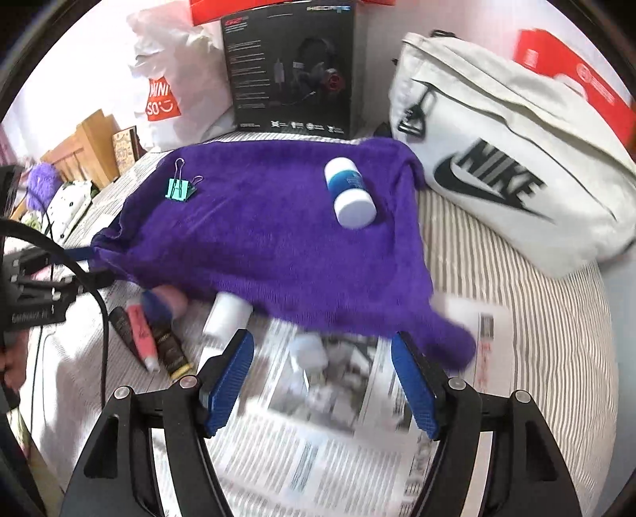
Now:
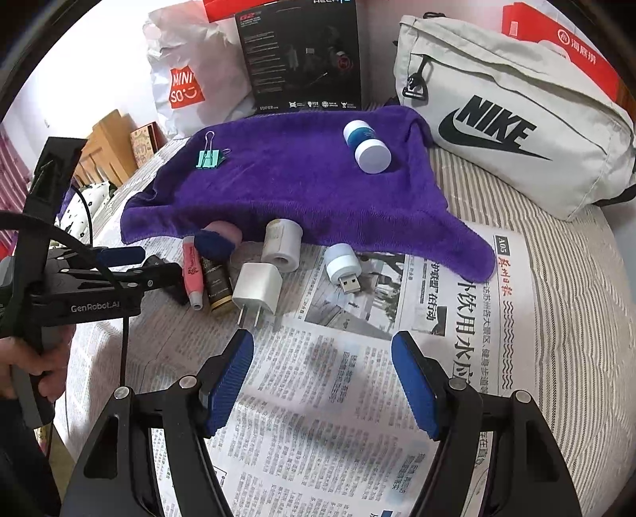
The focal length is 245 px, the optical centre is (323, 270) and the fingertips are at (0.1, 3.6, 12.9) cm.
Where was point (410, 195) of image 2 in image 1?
[392, 265]
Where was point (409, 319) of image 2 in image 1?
[374, 413]
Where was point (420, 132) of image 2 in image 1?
[412, 175]
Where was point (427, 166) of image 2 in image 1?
[415, 227]
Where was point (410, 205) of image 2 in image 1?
[390, 279]
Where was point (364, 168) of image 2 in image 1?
[343, 223]
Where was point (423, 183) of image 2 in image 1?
[409, 258]
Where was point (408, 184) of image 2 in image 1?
[392, 248]
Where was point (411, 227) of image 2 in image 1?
[387, 318]
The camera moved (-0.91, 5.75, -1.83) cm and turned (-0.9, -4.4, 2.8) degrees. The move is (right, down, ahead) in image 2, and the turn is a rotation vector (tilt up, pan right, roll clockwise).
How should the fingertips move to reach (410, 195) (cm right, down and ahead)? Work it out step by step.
Same point in image 1: (392, 265)
Lens distortion: too large to triangulate
Depth by eye ≈ 21.3 cm
Right of the camera ≈ 8.2 cm
Down from the camera ≈ -7.0 cm
From the fingertips = (right, down, depth) − fingertips = (8.2, -7.0, 21.3) − (0.1, 3.6, 12.9) = (8.1, -10.6, 8.4) cm
Between the fingers? no
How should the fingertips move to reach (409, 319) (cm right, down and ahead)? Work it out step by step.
Same point in image 1: (374, 413)
Lens distortion: too large to triangulate
Depth by eye ≈ 15.6 cm
Right of the camera ≈ 5.8 cm
Down from the camera ≈ 3.3 cm
From the fingertips = (right, down, depth) − fingertips = (5.8, 3.3, 15.6) − (0.1, 3.6, 12.9) = (5.7, -0.3, 2.7) cm
Between the fingers? no
